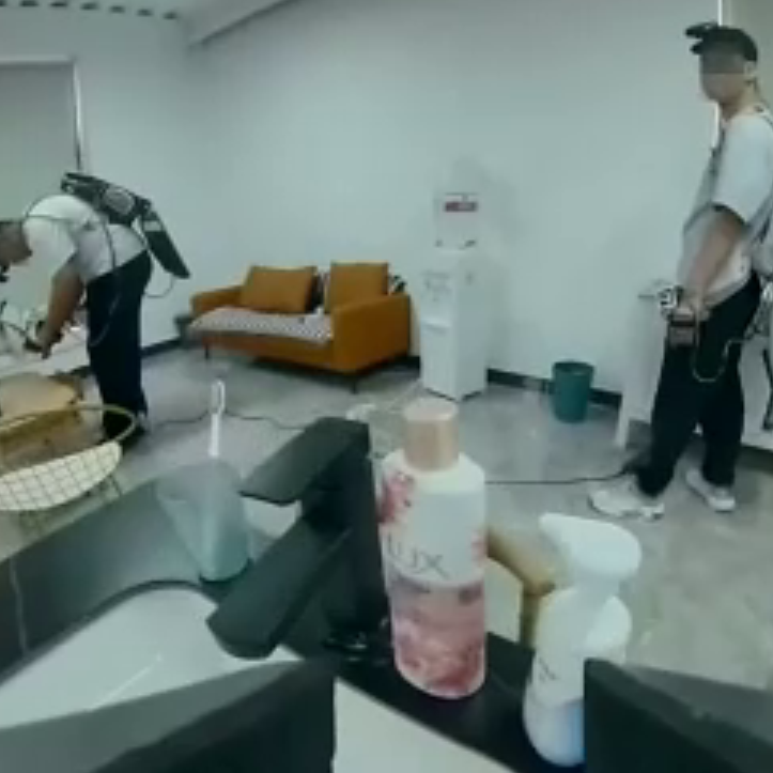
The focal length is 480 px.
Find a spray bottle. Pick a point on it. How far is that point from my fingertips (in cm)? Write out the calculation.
Where the fingertips would meet: at (427, 662), depth ~ 10.7 cm
Spray bottle: at (582, 623), depth ~ 24.0 cm
Ahead = object depth - fingertip depth = 24.0 - 10.7 = 13.3 cm
Right of the fingertips ~ 7.2 cm
Down from the fingertips ~ 4.6 cm
Distance = sqrt(ahead**2 + right**2 + down**2) = sqrt(13.3**2 + 7.2**2 + 4.6**2) = 15.8 cm
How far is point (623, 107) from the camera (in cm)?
207.5
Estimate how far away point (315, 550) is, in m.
0.295
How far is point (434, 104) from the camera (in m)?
2.514
